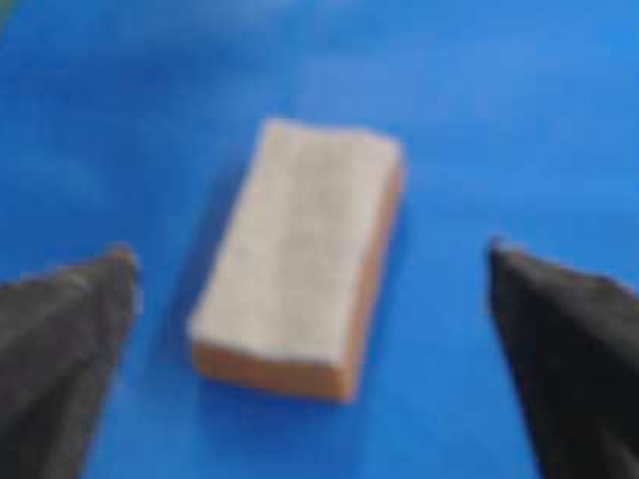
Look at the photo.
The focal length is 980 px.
sponge pixel = column 301, row 258
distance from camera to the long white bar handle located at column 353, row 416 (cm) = Not found
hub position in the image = Not found
true distance pixel column 137, row 212 to pixel column 264, row 235 (cm) = 8.4
